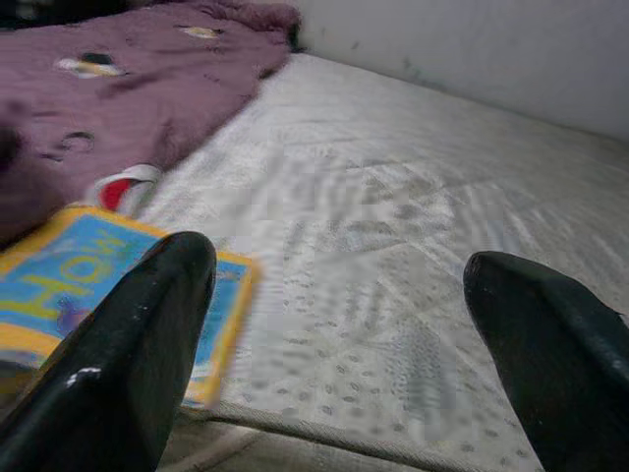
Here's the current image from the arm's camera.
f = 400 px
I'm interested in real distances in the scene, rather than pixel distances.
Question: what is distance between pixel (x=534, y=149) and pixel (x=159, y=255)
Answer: Around 1125 millimetres

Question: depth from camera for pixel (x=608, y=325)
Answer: Around 62 millimetres

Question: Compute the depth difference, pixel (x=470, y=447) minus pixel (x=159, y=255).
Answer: Around 202 millimetres

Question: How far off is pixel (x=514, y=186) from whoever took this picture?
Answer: Around 755 millimetres

